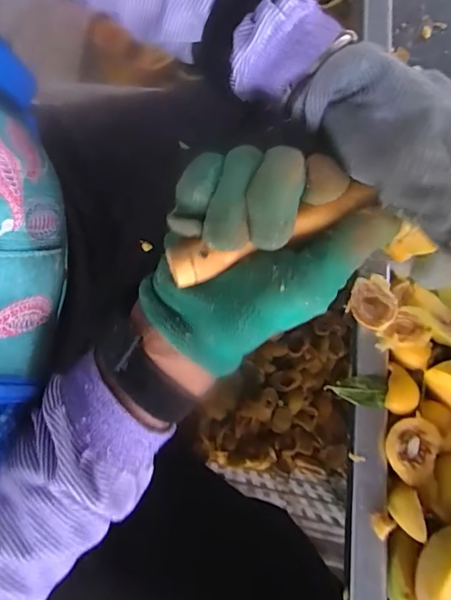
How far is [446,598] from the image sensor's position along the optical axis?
0.28m

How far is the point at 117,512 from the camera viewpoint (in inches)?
9.86

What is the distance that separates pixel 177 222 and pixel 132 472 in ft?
0.43

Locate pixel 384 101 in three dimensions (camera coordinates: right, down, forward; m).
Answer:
(0.075, -0.095, 0.203)

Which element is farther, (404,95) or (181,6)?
(181,6)

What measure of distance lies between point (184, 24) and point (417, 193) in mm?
155

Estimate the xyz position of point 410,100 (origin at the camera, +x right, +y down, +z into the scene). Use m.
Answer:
(0.085, -0.093, 0.198)

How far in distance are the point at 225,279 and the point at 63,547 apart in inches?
6.15

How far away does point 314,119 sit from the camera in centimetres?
22.4

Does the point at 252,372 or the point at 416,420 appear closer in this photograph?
the point at 416,420

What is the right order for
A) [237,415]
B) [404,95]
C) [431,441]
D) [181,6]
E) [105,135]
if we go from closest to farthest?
[404,95] < [181,6] < [431,441] < [105,135] < [237,415]

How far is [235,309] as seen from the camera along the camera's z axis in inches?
8.15

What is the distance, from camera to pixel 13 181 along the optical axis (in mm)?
216

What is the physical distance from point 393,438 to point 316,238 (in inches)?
6.27

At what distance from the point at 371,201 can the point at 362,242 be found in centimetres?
2.3

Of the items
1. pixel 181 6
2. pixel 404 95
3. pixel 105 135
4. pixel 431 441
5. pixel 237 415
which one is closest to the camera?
pixel 404 95

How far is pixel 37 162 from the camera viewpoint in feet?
0.80

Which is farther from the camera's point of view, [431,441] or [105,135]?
[105,135]

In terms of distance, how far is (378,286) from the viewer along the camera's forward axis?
316 millimetres

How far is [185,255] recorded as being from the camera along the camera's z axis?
8.02 inches

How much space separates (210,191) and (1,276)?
11.5 cm

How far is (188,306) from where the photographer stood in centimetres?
21.9

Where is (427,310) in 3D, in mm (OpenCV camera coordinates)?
(131, 3, 309)
